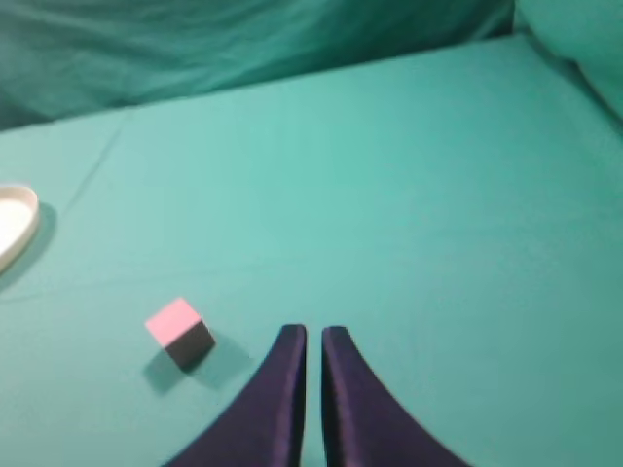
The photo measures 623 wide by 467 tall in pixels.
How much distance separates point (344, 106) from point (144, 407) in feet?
1.22

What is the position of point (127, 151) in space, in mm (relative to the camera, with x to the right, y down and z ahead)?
(-229, -79, 588)

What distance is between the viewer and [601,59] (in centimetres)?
43.2

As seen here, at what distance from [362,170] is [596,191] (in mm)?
191

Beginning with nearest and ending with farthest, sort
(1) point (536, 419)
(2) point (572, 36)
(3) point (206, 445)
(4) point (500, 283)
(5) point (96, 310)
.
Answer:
1. (3) point (206, 445)
2. (1) point (536, 419)
3. (4) point (500, 283)
4. (5) point (96, 310)
5. (2) point (572, 36)

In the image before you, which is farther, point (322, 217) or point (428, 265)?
point (322, 217)

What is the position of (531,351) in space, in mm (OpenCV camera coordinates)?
(130, 81, 288)

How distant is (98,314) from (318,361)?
195mm

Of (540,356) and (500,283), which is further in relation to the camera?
(500,283)

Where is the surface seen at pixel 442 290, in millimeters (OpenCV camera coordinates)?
(90, 52, 333)

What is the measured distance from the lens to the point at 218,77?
2.225 ft

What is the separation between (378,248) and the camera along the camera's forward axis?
14.77 inches

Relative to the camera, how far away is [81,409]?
0.33 metres

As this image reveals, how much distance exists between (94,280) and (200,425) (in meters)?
0.19

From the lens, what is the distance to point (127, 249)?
0.45 metres

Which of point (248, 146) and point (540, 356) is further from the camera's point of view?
point (248, 146)

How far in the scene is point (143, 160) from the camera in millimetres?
564

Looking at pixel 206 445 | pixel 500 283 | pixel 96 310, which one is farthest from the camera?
pixel 96 310

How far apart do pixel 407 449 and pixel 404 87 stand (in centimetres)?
52.3

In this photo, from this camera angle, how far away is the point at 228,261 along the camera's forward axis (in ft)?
1.32

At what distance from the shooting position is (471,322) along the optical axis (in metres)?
0.31

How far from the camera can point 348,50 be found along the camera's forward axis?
2.086 feet

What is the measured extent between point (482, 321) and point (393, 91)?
0.32 meters
